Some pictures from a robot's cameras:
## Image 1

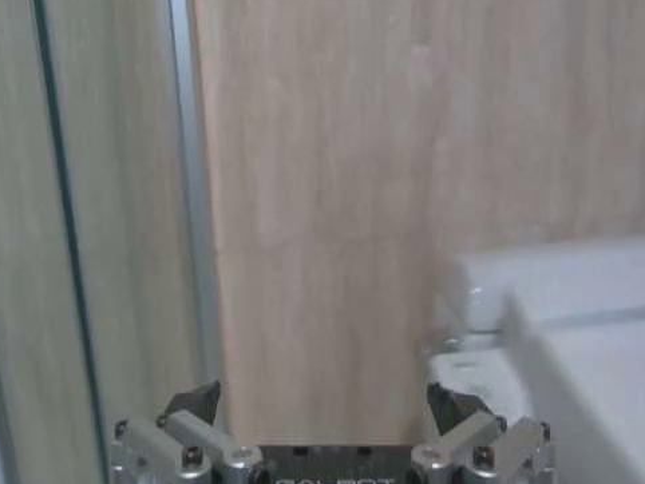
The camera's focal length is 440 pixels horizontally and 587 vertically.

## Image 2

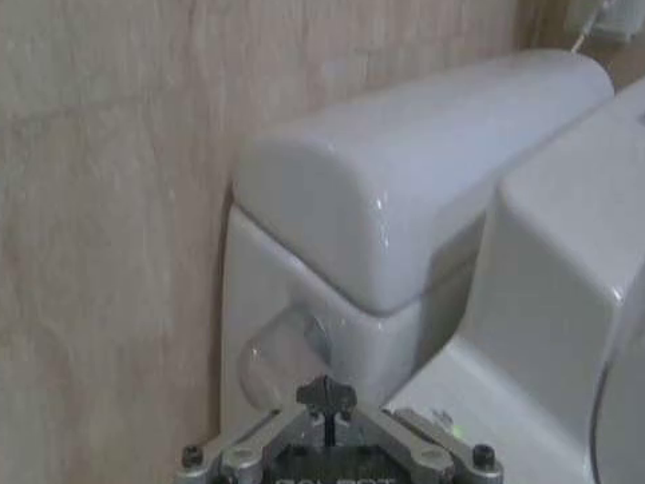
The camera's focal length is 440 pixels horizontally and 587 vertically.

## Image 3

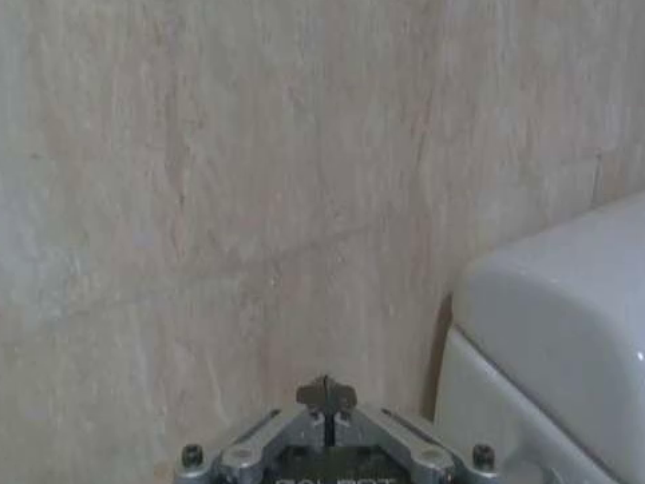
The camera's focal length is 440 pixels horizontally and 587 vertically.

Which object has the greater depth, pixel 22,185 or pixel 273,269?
pixel 273,269
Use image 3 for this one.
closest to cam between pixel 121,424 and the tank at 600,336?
tank at 600,336
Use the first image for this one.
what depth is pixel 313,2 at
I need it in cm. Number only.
69.5
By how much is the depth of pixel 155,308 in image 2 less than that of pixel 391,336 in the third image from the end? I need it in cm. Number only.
42.9
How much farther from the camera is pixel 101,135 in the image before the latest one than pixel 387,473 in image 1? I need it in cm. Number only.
14.8
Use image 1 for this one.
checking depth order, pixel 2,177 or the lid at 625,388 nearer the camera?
lid at 625,388
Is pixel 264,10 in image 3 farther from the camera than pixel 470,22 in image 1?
No
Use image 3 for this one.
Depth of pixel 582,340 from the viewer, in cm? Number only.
24.2
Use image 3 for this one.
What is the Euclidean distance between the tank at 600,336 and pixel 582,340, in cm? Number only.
0.9
